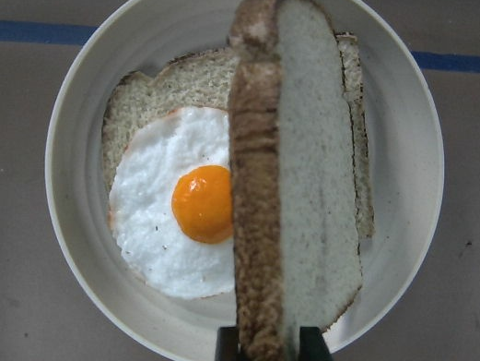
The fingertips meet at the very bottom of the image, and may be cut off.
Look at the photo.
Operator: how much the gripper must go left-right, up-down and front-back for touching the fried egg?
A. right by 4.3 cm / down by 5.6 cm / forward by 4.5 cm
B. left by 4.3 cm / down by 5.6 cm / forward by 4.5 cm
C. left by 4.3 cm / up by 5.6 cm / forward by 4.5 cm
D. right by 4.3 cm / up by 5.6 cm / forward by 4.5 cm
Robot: C.
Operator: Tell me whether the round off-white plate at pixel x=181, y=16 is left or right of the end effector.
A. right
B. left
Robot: B.
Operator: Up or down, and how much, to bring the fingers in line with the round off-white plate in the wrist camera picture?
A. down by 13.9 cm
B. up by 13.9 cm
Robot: B.
